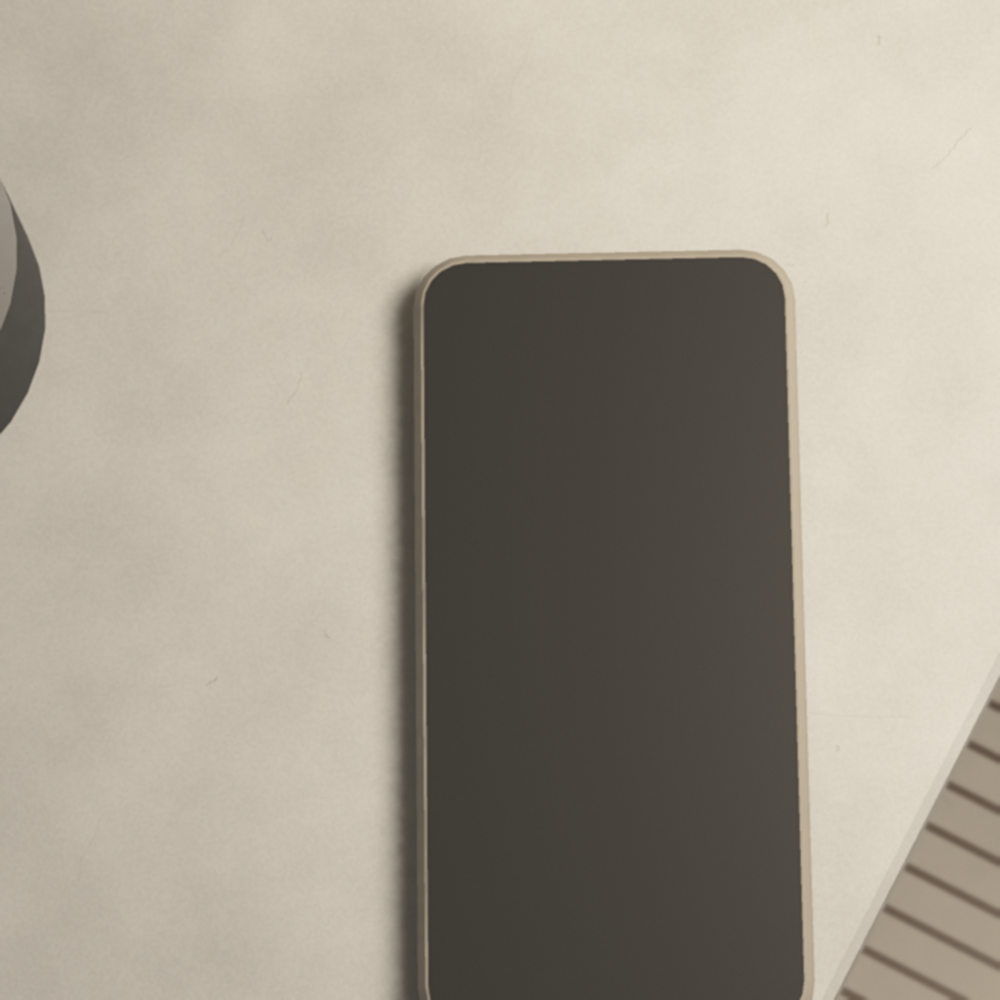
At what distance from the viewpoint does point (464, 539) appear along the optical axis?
0.830 m

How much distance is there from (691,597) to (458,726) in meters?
0.051

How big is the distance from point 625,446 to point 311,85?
9.9cm

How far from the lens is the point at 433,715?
2.696 ft

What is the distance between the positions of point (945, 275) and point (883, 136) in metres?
0.031

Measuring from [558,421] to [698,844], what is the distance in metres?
0.087

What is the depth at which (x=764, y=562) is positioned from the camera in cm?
82.7

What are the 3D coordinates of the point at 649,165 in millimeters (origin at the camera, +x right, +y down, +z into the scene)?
(30, -66, 855)

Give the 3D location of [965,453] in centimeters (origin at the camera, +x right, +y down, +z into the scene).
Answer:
(9.0, -0.9, 83.9)

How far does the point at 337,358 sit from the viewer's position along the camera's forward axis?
848mm

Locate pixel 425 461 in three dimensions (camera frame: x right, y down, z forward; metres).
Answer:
(-0.014, -0.007, 0.834)

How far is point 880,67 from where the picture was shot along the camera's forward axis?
33.80 inches

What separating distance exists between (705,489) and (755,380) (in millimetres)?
24

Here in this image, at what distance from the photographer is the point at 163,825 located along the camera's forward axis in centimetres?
82.7

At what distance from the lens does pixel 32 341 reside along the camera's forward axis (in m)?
0.840

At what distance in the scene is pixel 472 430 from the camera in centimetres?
83.5

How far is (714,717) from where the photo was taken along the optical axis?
2.689 ft
